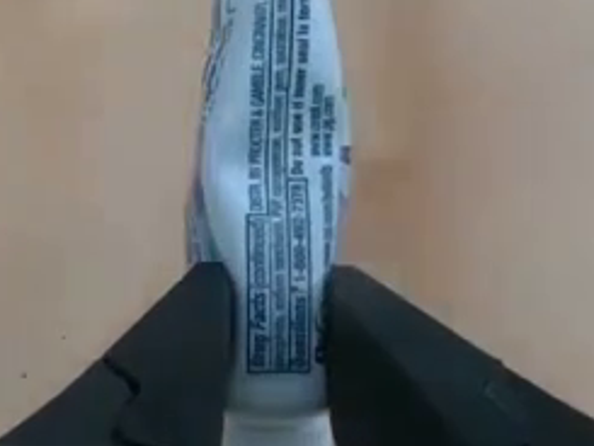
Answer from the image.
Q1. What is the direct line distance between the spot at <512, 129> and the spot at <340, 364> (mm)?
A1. 133

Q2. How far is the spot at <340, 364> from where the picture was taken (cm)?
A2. 9.7

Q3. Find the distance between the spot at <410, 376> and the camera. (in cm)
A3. 7.6

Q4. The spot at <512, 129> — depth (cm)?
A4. 21.3

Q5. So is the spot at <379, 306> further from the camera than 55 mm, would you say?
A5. Yes.

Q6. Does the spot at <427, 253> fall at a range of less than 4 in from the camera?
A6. No.

